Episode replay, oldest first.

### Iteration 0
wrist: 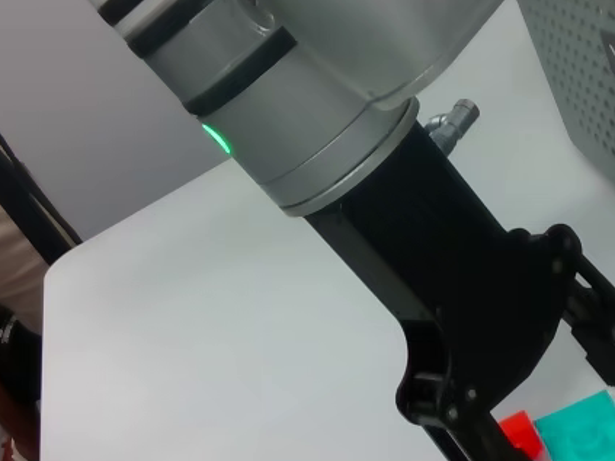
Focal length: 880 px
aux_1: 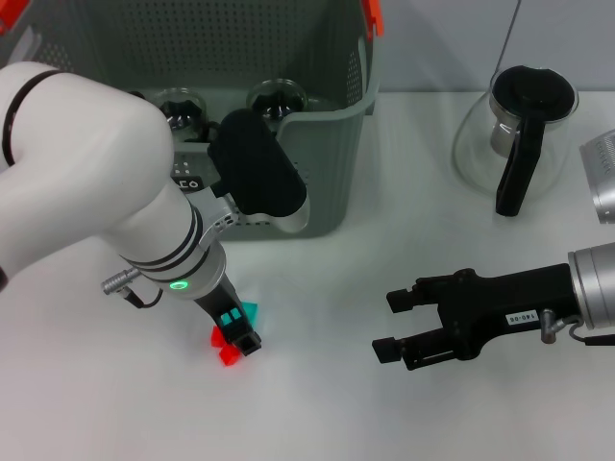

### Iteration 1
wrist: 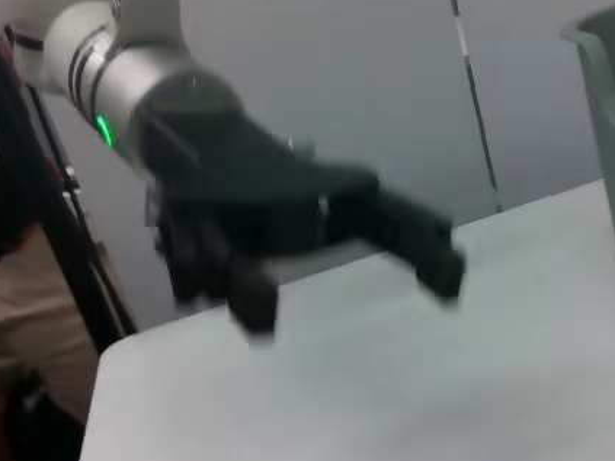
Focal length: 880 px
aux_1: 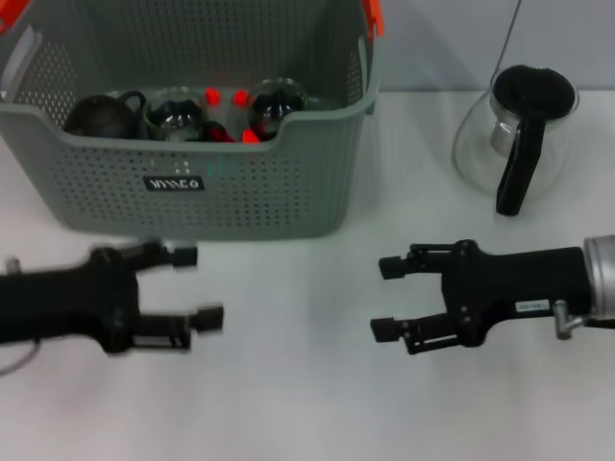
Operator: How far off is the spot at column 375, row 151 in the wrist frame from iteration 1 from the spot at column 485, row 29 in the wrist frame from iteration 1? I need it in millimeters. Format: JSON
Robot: {"result_mm": 155}
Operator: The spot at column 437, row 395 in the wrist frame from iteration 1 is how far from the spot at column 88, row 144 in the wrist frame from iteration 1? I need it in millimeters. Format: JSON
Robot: {"result_mm": 466}
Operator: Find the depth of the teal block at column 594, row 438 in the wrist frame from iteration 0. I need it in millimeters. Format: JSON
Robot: {"result_mm": 328}
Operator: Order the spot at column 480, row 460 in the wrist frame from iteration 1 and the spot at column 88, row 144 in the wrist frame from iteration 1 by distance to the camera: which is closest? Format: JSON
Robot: {"result": "spot at column 480, row 460 in the wrist frame from iteration 1"}
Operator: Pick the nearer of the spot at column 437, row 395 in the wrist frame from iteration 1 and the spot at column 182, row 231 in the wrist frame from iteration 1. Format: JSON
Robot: {"result": "spot at column 182, row 231 in the wrist frame from iteration 1"}
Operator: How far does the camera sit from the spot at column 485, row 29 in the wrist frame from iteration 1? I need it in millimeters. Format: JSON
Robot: {"result_mm": 826}
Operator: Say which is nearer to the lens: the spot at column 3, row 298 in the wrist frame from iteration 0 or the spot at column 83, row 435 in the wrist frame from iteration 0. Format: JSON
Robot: {"result": "spot at column 83, row 435 in the wrist frame from iteration 0"}
